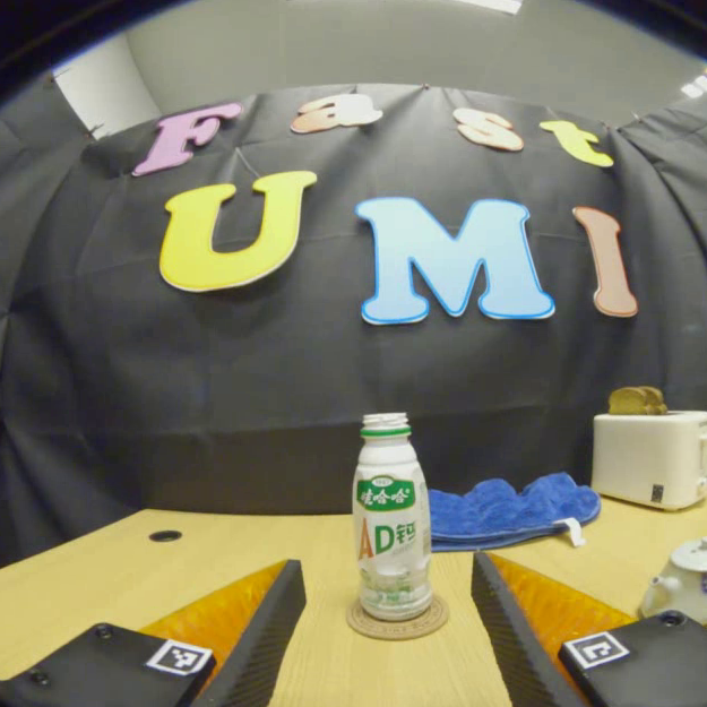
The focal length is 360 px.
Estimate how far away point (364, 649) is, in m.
0.221
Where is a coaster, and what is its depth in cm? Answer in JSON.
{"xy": [398, 630], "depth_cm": 24.0}
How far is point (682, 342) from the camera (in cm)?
59.8
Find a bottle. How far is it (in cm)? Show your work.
Position in the image: (394, 524)
Opposite edges: (354, 519), (430, 516)
Apparent span = √((430 - 354)² + (519 - 516)²) = 76 px
True span ≈ 5.4 cm
Distance = focal length · true span / apparent span = 360 · 5.4 / 76 = 25.6 cm
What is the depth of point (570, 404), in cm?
58.7
